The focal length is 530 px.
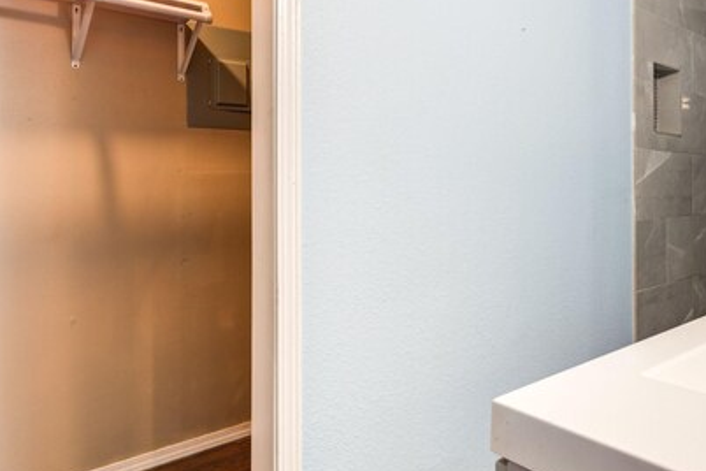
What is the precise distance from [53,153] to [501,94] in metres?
1.55

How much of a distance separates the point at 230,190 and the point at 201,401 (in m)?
0.89

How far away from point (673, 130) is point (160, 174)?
7.23 ft

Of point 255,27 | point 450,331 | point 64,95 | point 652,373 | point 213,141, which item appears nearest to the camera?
point 652,373

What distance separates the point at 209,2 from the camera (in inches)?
85.3

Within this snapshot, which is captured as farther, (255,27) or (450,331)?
(450,331)

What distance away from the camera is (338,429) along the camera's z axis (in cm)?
128

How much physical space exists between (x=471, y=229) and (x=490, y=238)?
0.09m

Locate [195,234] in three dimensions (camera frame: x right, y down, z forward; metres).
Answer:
(-0.65, -0.01, 2.25)

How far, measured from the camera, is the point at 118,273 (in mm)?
2078

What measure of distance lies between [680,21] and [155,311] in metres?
2.56

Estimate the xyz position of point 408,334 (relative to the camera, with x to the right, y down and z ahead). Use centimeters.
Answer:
(15, 25, 139)

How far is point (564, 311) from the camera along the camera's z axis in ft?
6.01

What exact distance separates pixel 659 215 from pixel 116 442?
7.65ft

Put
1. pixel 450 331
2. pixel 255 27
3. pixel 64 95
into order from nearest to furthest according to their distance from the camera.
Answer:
1. pixel 255 27
2. pixel 450 331
3. pixel 64 95

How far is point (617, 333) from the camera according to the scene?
2049 millimetres

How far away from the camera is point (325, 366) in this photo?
49.1 inches

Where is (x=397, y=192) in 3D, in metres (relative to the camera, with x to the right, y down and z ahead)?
(0.12, -0.11, 1.33)

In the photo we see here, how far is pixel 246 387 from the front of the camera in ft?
8.06

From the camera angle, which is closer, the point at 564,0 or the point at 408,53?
the point at 408,53

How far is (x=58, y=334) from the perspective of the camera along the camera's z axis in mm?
1973

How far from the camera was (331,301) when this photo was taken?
1.24m

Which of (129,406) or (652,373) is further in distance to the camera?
(129,406)
